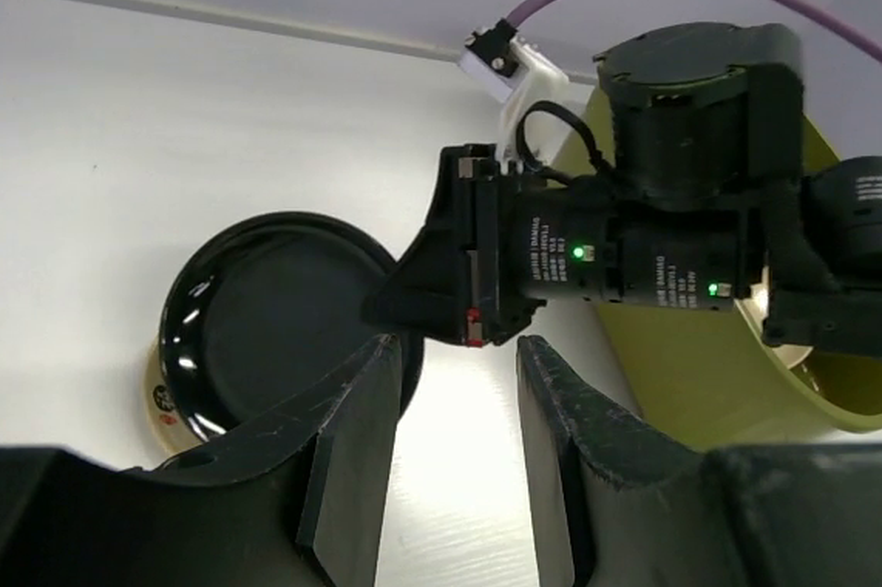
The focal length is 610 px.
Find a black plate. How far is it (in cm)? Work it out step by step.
Position in the image: (261, 309)
Endpoints: (160, 364), (382, 249)
Size in pixels = sqrt((382 - 160)^2 + (364 - 249)^2) = 250 px
Physical size ≈ 13.3 cm
Depth = focal length * physical size / size in pixels = 610 * 13.3 / 250 = 32.5 cm
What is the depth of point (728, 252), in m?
0.243
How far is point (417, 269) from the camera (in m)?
0.314
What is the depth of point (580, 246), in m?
0.267
